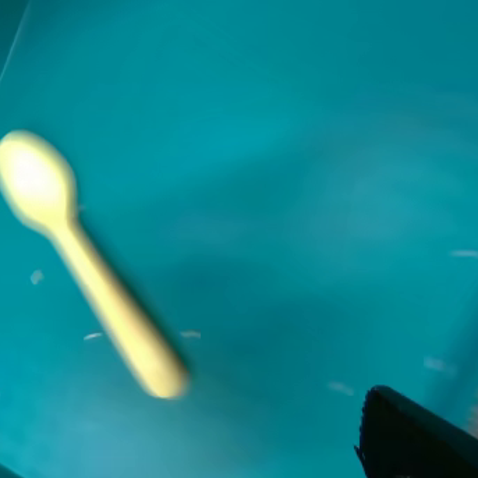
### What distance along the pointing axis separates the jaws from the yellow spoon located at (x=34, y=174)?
16.1 centimetres

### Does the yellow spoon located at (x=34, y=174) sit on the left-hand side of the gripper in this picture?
Yes

